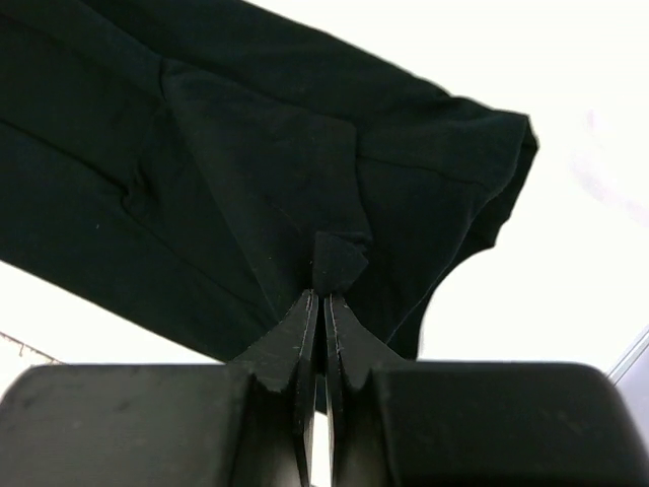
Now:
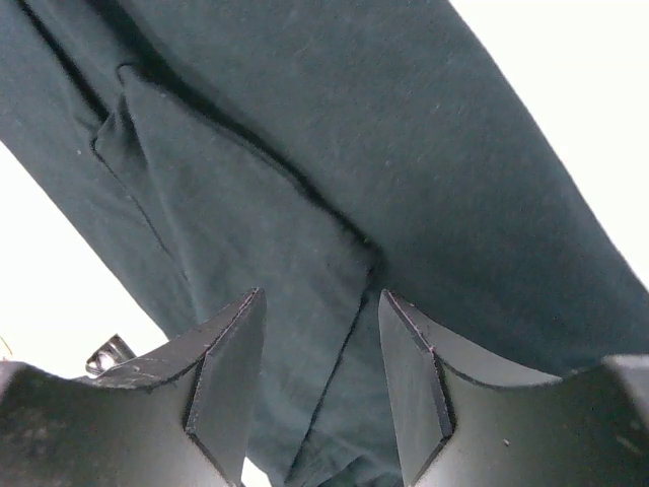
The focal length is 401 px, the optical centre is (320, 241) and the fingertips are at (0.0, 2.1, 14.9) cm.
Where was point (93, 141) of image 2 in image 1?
[121, 199]
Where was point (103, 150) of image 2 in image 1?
[132, 201]
